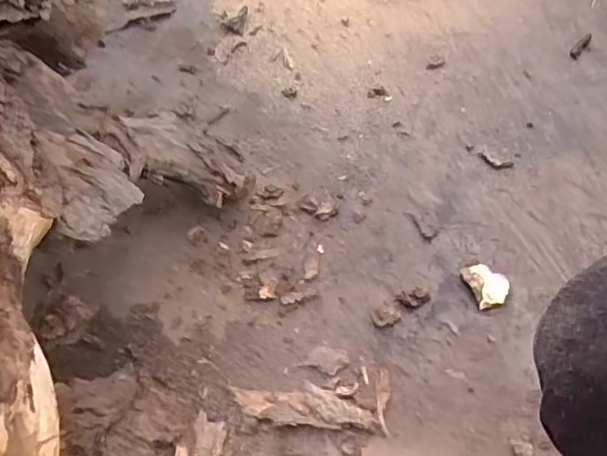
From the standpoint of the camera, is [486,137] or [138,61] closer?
[486,137]

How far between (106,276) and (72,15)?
1.331ft

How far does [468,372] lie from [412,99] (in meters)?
0.497

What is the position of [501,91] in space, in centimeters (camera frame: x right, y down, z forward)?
(34.8, -23.8, 99.5)

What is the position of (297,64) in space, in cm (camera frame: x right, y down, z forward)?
(-1.1, -30.6, 106.5)

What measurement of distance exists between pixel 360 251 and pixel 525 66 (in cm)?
48.8

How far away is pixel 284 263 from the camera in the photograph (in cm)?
81.1

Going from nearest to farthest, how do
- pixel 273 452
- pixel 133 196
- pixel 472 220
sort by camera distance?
pixel 133 196 < pixel 273 452 < pixel 472 220

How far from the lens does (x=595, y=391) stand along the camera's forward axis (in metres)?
0.311

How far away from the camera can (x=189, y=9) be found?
1.199m

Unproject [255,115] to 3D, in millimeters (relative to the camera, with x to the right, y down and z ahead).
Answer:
(-85, -198, 1002)

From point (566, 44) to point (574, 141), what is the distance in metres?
0.234

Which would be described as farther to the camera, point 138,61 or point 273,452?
point 138,61

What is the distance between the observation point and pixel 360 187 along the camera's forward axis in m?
0.884

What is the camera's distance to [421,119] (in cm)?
95.2

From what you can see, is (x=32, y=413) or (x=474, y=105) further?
(x=474, y=105)

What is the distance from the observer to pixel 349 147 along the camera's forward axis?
92.9cm

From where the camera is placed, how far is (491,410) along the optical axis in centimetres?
66.2

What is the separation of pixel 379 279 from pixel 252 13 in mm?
677

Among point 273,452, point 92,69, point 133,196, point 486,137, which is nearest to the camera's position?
point 133,196

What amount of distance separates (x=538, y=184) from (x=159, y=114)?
0.580m

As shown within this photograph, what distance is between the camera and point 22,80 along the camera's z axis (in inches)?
24.50

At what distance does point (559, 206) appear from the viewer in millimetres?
829
